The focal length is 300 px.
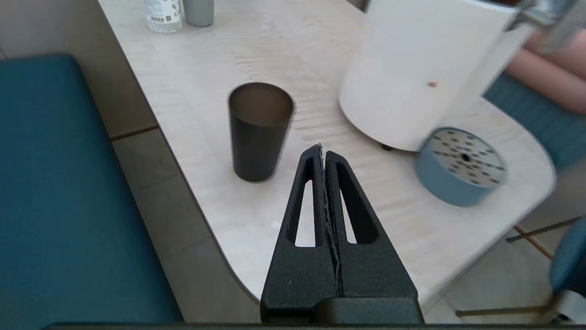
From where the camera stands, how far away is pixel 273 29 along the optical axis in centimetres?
74.7

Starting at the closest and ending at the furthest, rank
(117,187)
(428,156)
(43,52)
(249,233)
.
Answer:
(249,233) → (428,156) → (117,187) → (43,52)

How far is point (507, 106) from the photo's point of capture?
125.7cm

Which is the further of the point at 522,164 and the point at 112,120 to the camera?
the point at 112,120

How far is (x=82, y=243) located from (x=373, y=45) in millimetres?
719

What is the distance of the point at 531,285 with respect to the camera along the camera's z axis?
1413 millimetres

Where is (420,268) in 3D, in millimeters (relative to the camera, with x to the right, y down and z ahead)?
(159, 131, 377)

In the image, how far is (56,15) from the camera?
104.6cm

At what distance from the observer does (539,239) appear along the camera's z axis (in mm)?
1548

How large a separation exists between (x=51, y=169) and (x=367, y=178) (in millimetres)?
807

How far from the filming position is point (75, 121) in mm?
884

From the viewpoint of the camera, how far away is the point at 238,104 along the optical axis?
363 mm

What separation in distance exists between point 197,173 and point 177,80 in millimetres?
231

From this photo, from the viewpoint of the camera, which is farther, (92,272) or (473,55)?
(92,272)

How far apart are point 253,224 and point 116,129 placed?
1.429 meters

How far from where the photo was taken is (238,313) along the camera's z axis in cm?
109.6

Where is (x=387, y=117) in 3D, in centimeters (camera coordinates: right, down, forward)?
(14.1, -7.5, 46.1)

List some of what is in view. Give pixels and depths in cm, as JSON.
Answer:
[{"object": "cup", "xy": [259, 131], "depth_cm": 33.2}]
